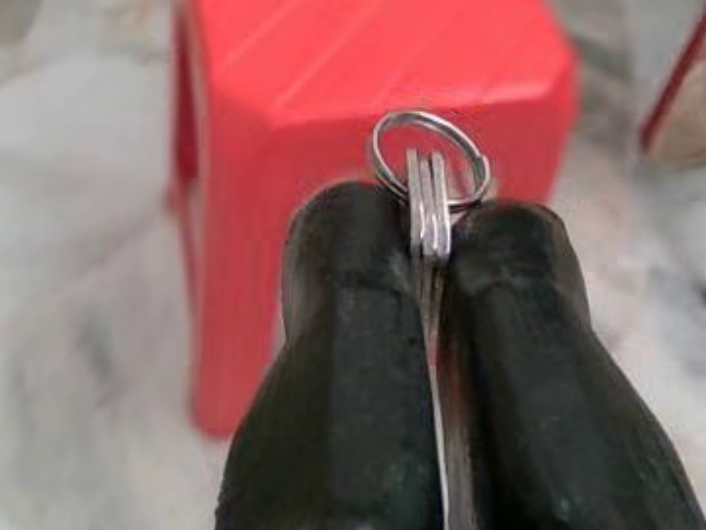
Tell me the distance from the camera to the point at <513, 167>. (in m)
0.587
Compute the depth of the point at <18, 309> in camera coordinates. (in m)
0.911
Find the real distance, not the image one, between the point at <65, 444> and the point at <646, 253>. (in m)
0.738
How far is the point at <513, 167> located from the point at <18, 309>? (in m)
0.608
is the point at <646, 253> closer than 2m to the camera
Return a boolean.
true
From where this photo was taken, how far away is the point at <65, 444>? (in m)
0.839
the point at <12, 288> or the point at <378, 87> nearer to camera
point at <378, 87>
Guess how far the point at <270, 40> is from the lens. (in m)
0.536
